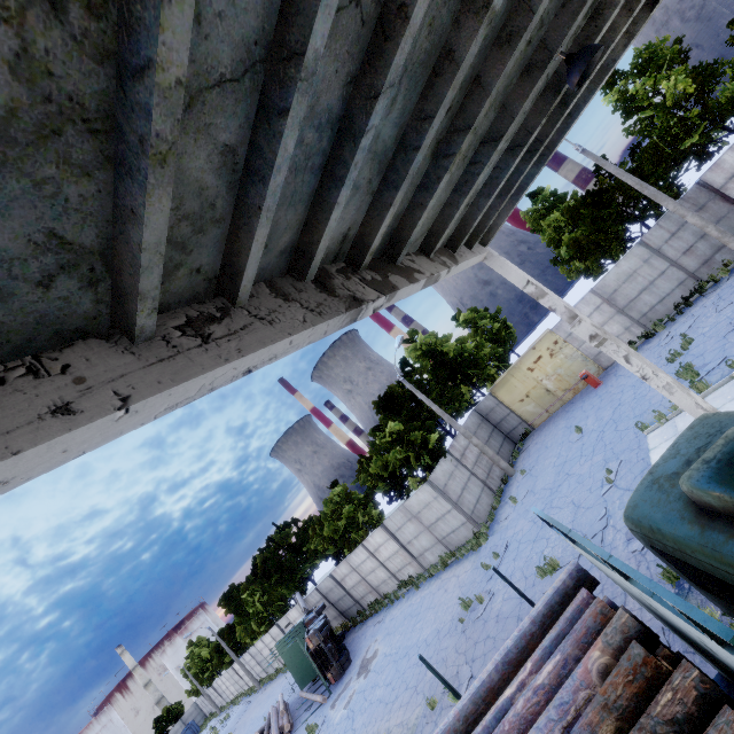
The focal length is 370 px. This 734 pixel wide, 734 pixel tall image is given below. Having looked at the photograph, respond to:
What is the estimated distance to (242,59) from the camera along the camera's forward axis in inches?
89.2

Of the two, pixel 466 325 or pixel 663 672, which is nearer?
pixel 663 672

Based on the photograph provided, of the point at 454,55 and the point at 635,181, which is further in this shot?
the point at 635,181

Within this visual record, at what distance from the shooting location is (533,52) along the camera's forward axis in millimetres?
5121

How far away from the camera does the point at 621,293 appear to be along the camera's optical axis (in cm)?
1925

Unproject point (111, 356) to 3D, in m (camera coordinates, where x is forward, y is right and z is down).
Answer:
(2.53, -1.76, -0.08)

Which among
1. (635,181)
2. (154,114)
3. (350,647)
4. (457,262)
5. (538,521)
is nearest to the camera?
(154,114)

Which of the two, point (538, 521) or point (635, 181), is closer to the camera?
point (538, 521)

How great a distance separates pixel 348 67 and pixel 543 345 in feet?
72.6

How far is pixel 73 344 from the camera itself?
2469 mm

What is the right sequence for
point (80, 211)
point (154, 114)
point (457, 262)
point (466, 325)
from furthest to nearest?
1. point (466, 325)
2. point (457, 262)
3. point (80, 211)
4. point (154, 114)

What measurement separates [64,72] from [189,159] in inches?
31.6

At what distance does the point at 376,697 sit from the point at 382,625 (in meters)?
6.35

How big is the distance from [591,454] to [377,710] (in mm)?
13346

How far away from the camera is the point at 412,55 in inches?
140

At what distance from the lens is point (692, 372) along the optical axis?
1251 centimetres

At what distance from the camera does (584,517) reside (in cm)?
1220

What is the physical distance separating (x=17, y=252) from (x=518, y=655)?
5.81m

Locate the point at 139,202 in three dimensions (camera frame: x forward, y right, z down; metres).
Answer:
(2.05, -1.27, -0.92)

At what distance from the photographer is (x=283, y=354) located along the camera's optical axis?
3.69 meters

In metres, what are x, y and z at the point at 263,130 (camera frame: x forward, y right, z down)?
(2.62, -0.74, -1.69)

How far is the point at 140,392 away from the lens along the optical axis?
8.00 feet

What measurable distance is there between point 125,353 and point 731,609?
6126 millimetres
